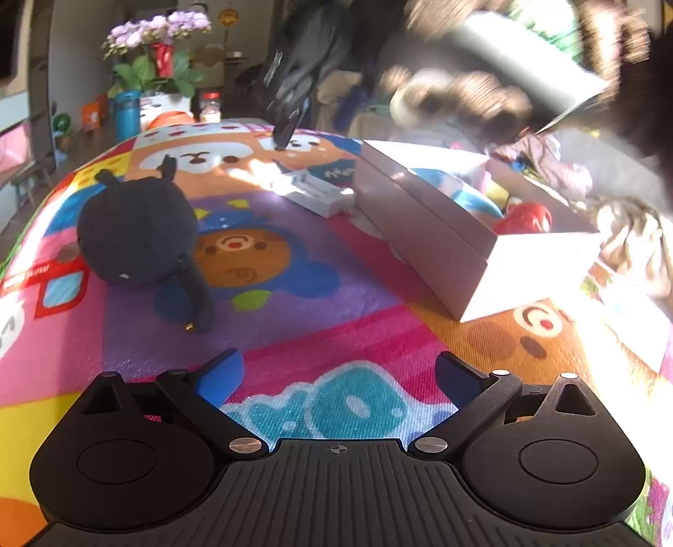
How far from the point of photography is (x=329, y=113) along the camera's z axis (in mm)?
1711

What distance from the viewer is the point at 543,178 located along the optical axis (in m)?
0.959

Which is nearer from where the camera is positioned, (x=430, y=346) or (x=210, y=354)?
(x=210, y=354)

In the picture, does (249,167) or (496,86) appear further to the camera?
(249,167)

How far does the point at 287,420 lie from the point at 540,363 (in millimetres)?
168

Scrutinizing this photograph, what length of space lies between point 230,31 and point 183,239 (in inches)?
213.71

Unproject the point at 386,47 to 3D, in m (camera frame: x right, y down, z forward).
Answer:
(0.026, -0.124, 0.136)

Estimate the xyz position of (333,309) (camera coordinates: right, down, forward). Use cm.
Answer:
(-0.2, 2.0, 20.1)

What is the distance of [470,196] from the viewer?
271 millimetres

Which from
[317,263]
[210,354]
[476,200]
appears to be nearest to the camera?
[210,354]

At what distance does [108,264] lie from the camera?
15.9 centimetres

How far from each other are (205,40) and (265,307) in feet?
17.828

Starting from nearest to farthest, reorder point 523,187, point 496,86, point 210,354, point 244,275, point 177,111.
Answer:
point 496,86 < point 210,354 < point 244,275 < point 523,187 < point 177,111

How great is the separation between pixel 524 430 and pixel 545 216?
0.240 meters

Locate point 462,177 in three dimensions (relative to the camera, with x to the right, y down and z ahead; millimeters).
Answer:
(160, -128, 367)

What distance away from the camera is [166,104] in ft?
2.797

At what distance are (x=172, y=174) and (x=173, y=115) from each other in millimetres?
657

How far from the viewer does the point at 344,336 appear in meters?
0.183

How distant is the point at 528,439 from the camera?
0.056 meters

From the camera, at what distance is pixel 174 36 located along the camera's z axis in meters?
0.757

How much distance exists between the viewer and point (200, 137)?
413 millimetres

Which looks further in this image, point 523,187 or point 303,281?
point 523,187

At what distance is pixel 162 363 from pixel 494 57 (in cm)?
22.5
